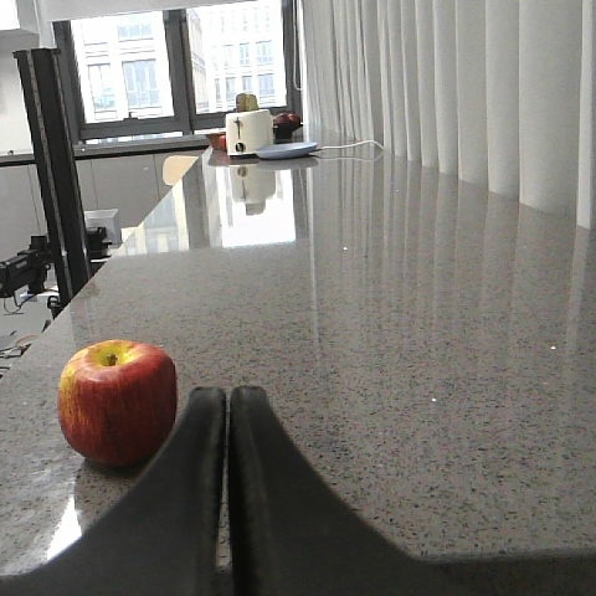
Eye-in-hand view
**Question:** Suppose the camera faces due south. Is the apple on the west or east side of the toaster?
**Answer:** east

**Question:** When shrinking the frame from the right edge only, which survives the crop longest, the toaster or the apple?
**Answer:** the apple

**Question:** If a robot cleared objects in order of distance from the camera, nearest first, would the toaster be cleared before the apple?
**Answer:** no

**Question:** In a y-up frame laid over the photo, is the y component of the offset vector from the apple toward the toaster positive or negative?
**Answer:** positive

